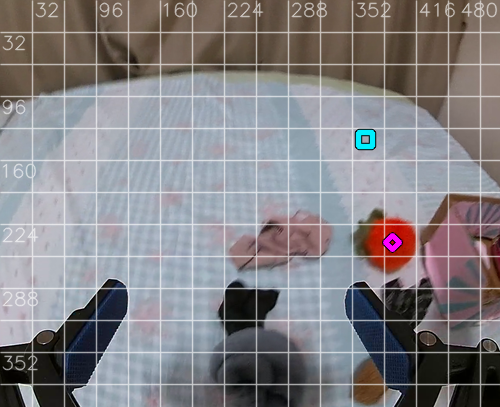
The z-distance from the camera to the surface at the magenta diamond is 30.2 centimeters.
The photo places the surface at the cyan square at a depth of 55.6 centimeters.
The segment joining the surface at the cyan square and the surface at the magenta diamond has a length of 33.4 centimeters.
